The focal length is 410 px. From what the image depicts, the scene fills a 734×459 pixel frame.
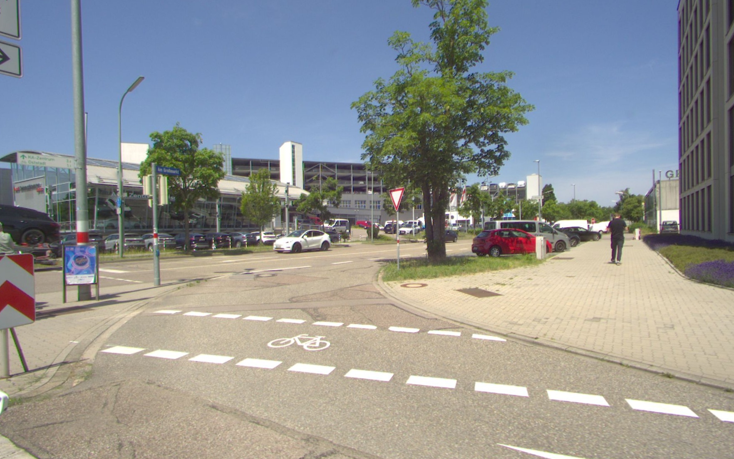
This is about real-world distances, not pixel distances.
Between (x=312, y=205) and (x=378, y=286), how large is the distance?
23659 mm

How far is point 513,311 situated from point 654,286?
458 centimetres

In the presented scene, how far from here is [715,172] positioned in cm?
2606

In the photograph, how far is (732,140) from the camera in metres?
22.4

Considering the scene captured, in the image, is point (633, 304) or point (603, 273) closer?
point (633, 304)

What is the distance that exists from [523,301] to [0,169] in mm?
78568

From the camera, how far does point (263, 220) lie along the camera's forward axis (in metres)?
36.4

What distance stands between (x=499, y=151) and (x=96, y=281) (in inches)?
560

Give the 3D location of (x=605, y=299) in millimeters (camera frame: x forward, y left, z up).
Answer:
(8527, -5015, -1420)

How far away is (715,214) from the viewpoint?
85.5 ft

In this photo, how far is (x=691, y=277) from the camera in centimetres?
1018

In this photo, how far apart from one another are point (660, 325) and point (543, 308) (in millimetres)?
1943

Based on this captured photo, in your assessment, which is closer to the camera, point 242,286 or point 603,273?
point 242,286

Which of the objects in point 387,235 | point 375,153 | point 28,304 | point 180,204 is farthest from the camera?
point 387,235

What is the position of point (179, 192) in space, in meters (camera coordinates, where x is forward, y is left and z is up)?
(25.65, 11.69, 2.26)

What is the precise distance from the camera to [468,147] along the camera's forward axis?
1664cm

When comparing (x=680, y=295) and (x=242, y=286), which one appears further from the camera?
(x=242, y=286)

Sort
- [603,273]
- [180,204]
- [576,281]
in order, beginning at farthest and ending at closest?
[180,204], [603,273], [576,281]

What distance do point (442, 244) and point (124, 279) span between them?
11567 mm

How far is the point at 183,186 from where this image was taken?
94.2ft

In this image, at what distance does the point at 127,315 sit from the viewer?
25.5 feet

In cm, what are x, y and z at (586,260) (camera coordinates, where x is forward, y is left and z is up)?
(1712, -925, -127)

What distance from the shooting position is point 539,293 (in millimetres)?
9520
